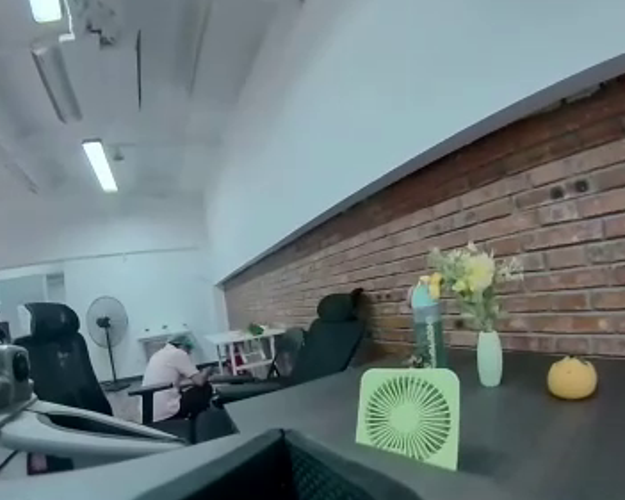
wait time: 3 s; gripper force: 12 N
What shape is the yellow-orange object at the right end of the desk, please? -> Round, slightly squashed, like a pumpkin.
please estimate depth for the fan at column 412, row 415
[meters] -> Roughly 0.29 meters.
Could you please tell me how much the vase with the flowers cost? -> Sorry, I can't tell the vase's price from a photo.
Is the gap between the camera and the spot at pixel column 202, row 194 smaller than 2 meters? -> No.
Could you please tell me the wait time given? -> The wait time is 3 s.
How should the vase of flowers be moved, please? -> Grip it gently and keep it upright.
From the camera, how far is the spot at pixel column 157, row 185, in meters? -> Depth: 4.06 meters.
